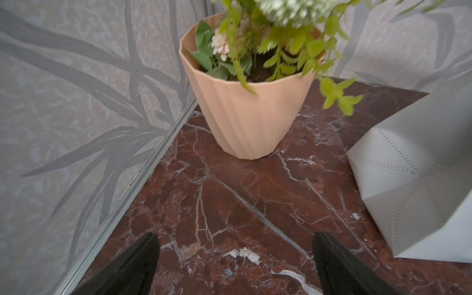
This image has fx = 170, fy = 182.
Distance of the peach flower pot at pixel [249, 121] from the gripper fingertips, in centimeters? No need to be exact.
15 centimeters
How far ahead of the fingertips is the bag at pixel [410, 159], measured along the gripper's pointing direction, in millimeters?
135 millimeters
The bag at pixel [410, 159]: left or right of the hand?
right
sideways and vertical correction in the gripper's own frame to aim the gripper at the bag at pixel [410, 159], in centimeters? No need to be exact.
25 centimeters to the right, then 3 centimeters down
